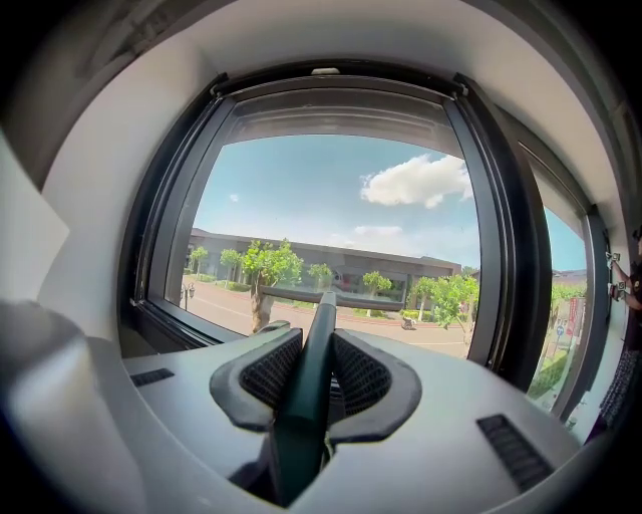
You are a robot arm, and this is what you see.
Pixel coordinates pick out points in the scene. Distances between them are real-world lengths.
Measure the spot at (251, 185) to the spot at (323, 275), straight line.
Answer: approximately 0.281 meters
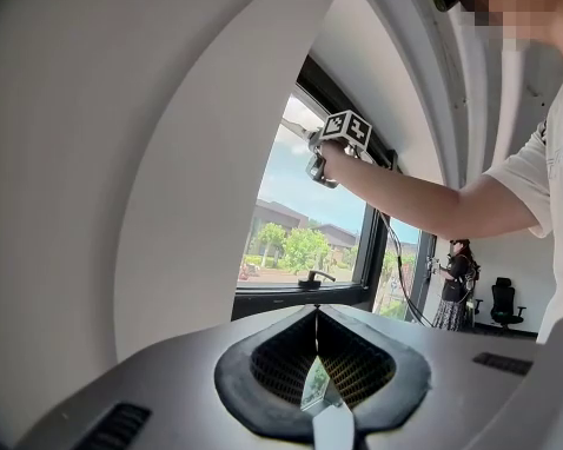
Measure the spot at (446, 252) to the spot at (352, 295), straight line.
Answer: approximately 2.863 meters
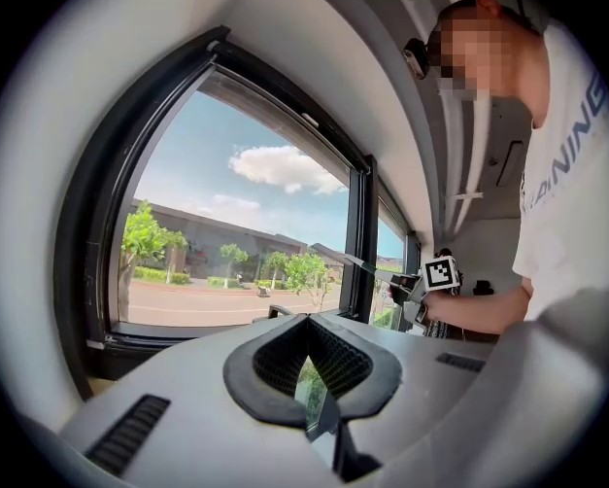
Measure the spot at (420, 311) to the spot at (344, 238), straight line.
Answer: approximately 0.488 meters
